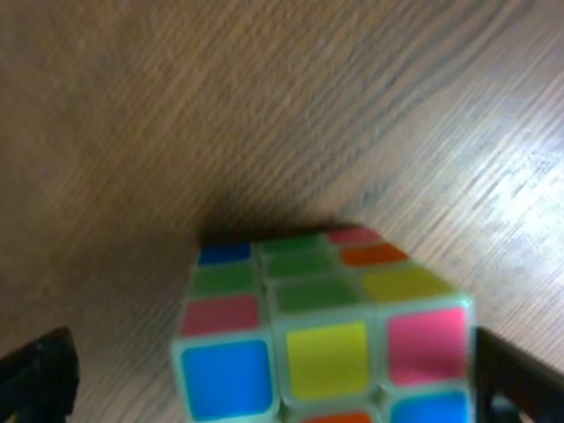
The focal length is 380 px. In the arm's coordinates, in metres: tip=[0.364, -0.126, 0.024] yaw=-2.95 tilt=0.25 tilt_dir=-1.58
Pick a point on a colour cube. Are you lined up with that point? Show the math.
Colour cube: at (324, 330)
Where the gripper would land: (259, 350)
Gap right in the picture ≈ 0.011 m
Gap up in the picture ≈ 0.018 m
Picture right, in the arm's axes = (cos(yaw), sin(yaw)) = (cos(-2.95), sin(-2.95)) = (-0.982, -0.190)
Picture up, in the arm's axes = (-sin(yaw), cos(yaw)) = (0.190, -0.982)
Move = gap right * picture right + gap up * picture up = 0.011 * (-0.982, -0.190) + 0.018 * (0.190, -0.982) = (-0.007, -0.020) m
New position = tip + move = (0.364, -0.126) + (-0.007, -0.020) = (0.357, -0.146) m
Length of the move = sqrt((-0.007)^2 + (-0.020)^2) = 0.021 m
Lined up (within 0.02 m)? 0.021 >= 0.02, so no
